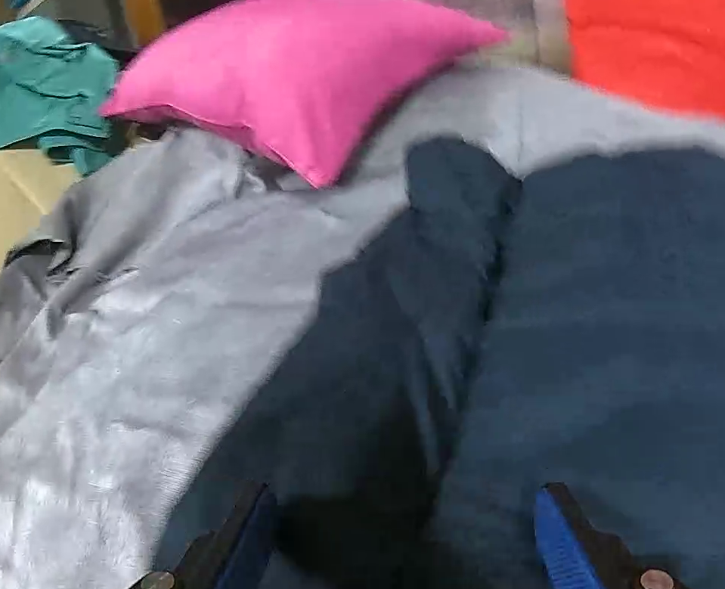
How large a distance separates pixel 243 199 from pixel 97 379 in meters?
0.268

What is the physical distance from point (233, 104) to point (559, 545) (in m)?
0.458

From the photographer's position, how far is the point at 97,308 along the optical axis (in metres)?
0.403

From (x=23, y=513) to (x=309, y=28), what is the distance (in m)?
0.489

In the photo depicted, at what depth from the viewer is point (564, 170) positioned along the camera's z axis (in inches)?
10.61

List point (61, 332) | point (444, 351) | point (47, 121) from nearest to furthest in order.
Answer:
point (444, 351)
point (61, 332)
point (47, 121)

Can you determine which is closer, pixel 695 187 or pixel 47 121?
pixel 695 187

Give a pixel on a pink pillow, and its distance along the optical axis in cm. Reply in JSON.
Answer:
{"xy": [290, 72], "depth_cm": 40.6}

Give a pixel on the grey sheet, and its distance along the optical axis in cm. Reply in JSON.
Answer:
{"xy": [100, 381], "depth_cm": 30.6}

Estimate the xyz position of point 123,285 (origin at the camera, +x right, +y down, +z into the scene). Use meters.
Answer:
(-0.236, -0.017, 0.418)

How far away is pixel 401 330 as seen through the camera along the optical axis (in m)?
0.185

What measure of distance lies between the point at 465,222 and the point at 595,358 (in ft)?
0.375

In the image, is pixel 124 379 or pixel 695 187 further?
pixel 124 379

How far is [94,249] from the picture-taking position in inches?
17.86

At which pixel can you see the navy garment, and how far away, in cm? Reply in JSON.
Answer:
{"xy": [667, 344], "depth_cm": 15.2}

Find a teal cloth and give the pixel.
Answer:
[1,86]

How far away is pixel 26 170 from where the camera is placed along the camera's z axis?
0.493m

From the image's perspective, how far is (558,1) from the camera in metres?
0.745

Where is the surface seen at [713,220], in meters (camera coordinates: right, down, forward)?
(0.187, -0.049, 0.198)

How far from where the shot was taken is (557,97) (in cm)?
50.6

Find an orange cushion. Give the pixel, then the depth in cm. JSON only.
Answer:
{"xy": [667, 49], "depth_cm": 58.7}

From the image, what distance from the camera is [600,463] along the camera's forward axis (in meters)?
0.124
